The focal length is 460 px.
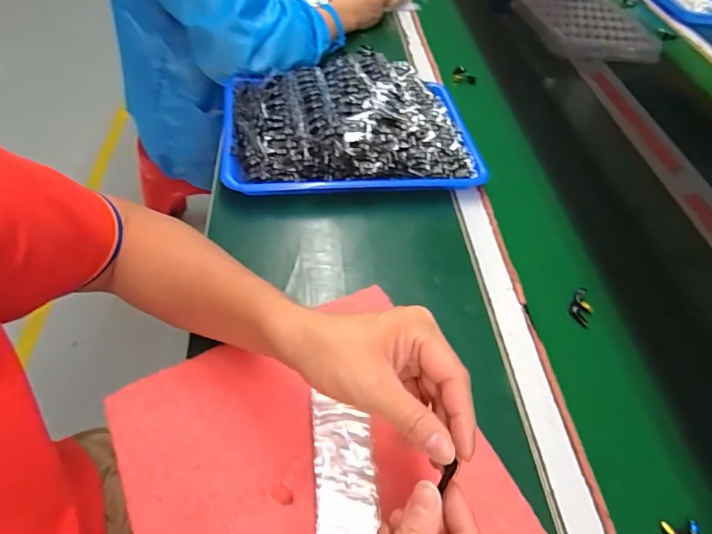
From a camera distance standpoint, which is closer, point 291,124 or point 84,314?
point 291,124

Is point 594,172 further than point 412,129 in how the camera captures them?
Yes

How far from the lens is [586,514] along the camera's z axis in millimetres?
372

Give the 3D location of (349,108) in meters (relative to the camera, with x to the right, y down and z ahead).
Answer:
(-0.007, -0.195, 0.568)

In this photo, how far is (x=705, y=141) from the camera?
1207 millimetres

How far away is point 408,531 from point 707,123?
55.93 inches

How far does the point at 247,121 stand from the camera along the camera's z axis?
24.11 inches

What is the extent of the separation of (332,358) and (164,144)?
2.608 ft

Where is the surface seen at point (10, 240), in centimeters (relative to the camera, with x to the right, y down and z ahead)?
(-21.7, -1.7, 31.3)

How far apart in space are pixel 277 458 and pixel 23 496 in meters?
0.17

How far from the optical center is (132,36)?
824 mm

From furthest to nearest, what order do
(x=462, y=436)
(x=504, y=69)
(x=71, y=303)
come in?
(x=504, y=69)
(x=71, y=303)
(x=462, y=436)

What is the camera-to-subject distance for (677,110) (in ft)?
3.98

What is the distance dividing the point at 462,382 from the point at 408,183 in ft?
1.13

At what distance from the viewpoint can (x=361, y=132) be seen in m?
0.55

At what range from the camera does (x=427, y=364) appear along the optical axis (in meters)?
0.29

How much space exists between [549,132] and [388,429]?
1888mm

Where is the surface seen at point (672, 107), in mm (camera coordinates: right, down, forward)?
(885, -445, 1215)

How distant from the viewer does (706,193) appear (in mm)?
656

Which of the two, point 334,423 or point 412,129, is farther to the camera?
point 412,129

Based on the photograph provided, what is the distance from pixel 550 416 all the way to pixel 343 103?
1.384ft

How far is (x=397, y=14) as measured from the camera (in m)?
0.95

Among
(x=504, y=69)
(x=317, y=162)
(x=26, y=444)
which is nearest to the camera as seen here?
(x=26, y=444)
